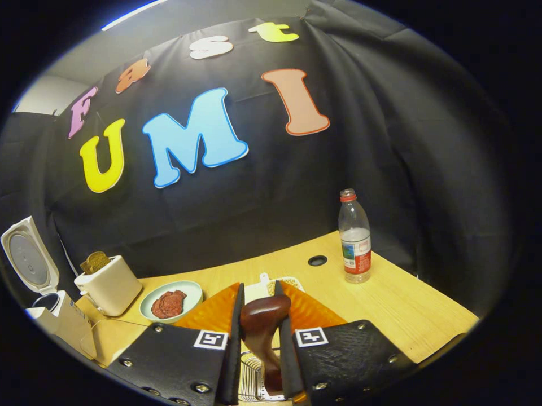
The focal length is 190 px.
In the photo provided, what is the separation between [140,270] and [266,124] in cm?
80.4

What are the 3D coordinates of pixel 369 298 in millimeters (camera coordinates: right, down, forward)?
(200, 209, 271)

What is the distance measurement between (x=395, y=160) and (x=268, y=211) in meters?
0.461

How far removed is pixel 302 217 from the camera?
22.93 inches

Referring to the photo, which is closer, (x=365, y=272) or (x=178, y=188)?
(x=365, y=272)

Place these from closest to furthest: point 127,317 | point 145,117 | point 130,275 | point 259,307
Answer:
point 259,307 < point 127,317 < point 130,275 < point 145,117

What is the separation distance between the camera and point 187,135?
19.70 inches

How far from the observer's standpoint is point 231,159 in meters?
0.519

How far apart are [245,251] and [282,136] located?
0.436 meters

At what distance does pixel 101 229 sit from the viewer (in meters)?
0.508

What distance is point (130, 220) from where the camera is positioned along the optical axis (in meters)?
0.530

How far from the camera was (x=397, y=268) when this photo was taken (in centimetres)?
31.5

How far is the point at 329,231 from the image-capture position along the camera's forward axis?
61.0 centimetres

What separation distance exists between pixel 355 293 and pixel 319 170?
0.412 meters

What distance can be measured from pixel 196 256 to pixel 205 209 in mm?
204

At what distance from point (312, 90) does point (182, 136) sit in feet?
1.539

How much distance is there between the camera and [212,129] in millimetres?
499

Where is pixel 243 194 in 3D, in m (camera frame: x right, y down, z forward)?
(-0.083, -0.030, 0.545)

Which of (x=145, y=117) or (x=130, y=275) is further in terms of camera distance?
(x=145, y=117)

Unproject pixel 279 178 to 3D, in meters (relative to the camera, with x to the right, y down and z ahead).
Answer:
(0.026, -0.085, 0.544)

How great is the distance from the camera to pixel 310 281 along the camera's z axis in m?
0.393

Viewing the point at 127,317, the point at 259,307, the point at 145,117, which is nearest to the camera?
the point at 259,307

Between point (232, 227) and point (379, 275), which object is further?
point (232, 227)
